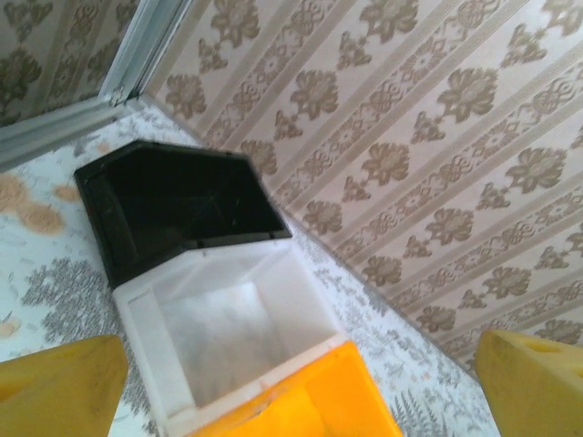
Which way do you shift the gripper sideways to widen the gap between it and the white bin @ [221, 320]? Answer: Right.
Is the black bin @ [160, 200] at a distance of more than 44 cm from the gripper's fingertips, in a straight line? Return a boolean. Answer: False
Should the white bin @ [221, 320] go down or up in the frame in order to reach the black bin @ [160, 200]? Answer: Up.
